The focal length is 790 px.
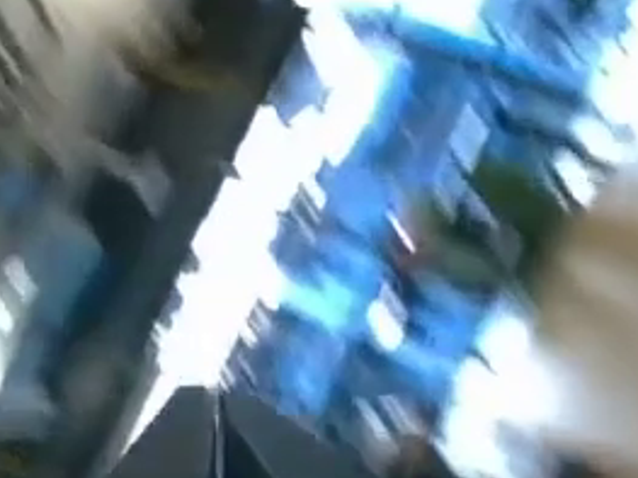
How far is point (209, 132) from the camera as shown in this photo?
3.398m

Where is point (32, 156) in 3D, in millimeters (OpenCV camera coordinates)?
(-1150, -337, 3045)

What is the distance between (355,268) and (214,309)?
22.99 inches

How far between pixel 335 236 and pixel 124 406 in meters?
1.100

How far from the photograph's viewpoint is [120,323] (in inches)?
126.41

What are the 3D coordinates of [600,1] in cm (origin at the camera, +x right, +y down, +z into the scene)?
(105.7, -91.3, 338.1)

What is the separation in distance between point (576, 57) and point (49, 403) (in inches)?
99.04

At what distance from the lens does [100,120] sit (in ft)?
10.911

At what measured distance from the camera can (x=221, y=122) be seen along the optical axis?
11.178ft

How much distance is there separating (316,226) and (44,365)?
4.180 feet

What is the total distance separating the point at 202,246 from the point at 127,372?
612 millimetres

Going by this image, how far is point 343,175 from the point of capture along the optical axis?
3296mm

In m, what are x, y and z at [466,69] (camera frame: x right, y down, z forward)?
(0.565, -0.672, 3.374)

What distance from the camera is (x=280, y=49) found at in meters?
3.467

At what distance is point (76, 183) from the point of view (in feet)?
10.983

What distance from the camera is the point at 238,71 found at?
3.455 metres

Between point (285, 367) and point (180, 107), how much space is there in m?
1.221

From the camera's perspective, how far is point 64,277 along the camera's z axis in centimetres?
326.9
